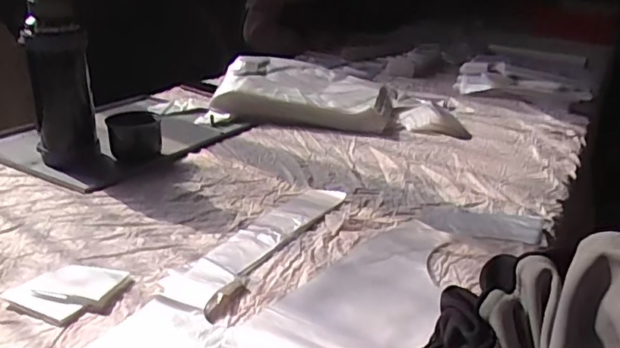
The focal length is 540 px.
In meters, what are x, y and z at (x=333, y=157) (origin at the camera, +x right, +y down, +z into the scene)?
(0.041, -0.029, 0.954)

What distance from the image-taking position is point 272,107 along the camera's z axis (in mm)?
1134

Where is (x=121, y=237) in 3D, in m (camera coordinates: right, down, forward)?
(-0.237, 0.080, 0.672)

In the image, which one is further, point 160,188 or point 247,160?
point 247,160

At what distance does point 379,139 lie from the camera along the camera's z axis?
3.405 ft

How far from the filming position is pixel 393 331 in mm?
515

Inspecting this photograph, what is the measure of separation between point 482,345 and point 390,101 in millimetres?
952

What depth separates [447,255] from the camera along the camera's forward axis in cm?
66.0

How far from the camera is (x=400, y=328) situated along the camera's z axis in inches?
20.37

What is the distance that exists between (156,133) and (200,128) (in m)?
0.189

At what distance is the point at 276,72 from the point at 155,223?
63.5 cm

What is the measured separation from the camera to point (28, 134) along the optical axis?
3.313ft

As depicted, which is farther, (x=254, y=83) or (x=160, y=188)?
(x=254, y=83)

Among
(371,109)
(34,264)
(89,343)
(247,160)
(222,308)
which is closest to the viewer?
(89,343)

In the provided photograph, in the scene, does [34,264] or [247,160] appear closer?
[34,264]

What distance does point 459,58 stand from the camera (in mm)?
2171

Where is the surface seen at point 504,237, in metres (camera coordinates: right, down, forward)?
(0.253, 0.082, 0.705)

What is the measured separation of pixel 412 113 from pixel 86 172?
0.674m

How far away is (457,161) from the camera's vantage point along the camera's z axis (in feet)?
3.161

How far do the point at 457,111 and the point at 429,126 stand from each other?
188 mm

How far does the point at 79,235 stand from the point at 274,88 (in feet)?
1.872

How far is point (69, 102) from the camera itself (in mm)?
869

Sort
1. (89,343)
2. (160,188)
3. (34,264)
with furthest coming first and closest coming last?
(160,188)
(34,264)
(89,343)
